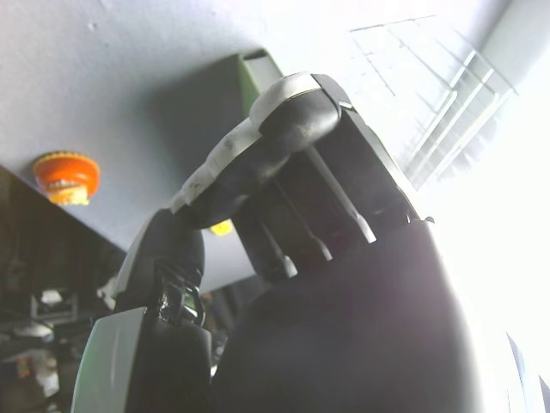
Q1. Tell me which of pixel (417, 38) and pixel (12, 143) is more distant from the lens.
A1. pixel (417, 38)

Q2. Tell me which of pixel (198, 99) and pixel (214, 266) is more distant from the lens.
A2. pixel (214, 266)

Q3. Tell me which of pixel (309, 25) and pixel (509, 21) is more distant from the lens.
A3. pixel (509, 21)

